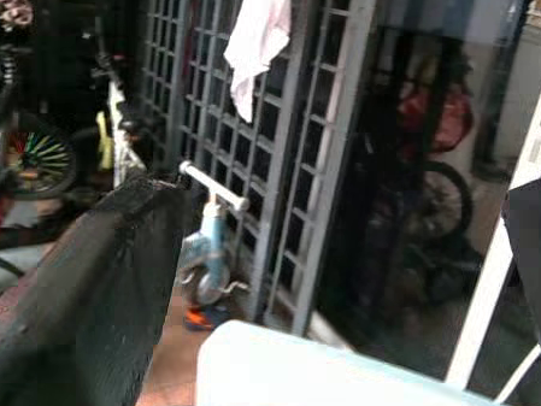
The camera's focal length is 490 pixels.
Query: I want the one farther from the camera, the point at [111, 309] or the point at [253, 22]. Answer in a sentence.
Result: Of the point at [111, 309] and the point at [253, 22], the one farther from the camera is the point at [253, 22].
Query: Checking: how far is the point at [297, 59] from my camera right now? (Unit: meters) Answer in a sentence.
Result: The camera's distance to the point at [297, 59] comes out to 1.24m.
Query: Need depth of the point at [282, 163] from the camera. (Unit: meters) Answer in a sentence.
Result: The point at [282, 163] sits 1.32m from the camera.
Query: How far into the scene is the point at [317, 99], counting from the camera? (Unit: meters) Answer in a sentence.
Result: The distance from the camera to the point at [317, 99] is 1.28m.
